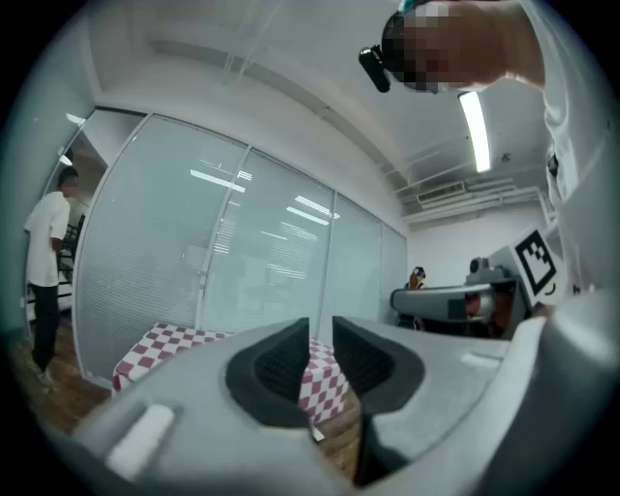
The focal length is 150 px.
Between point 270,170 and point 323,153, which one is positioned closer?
point 270,170

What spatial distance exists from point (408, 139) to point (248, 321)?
3292 mm

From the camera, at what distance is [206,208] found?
39.55 inches

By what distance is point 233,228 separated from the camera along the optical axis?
3.715 feet

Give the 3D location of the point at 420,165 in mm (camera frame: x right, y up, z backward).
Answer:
(2007, 1574, -2217)

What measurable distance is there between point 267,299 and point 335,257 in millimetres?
914

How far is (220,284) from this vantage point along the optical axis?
3.351 feet

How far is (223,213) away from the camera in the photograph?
1081mm

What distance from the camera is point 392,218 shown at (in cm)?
271.0

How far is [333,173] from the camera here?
1877 millimetres

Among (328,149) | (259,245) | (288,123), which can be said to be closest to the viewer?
(259,245)

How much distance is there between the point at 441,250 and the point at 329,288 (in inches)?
105.09

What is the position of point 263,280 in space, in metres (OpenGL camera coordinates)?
(-0.467, -0.295, -1.229)

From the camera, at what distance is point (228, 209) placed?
1.112 meters

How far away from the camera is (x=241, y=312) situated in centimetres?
108.4

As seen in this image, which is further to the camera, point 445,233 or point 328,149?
point 445,233

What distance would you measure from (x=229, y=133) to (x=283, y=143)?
0.614m

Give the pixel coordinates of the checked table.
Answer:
(164, 344)
